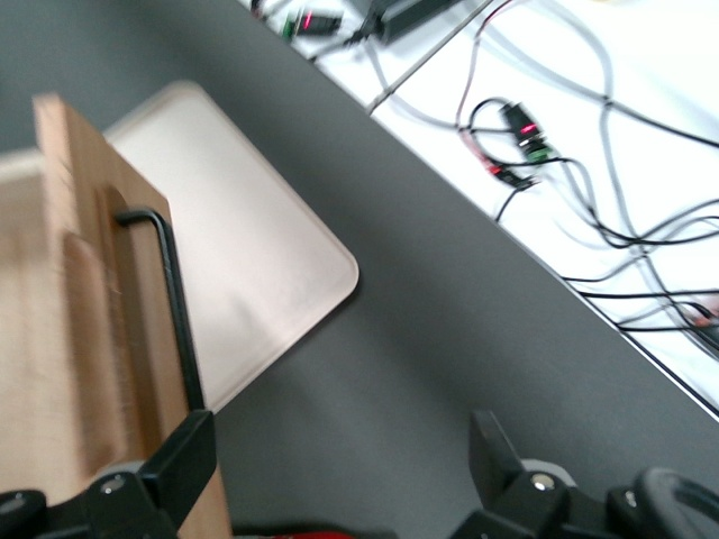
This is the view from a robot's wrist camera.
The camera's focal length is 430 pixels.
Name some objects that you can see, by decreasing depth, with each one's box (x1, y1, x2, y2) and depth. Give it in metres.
1. black power adapter: [282, 10, 343, 40]; 0.661 m
2. black power adapter: [501, 103, 552, 163]; 0.602 m
3. beige tray: [108, 82, 358, 411]; 0.552 m
4. wooden drawer: [0, 95, 231, 537]; 0.167 m

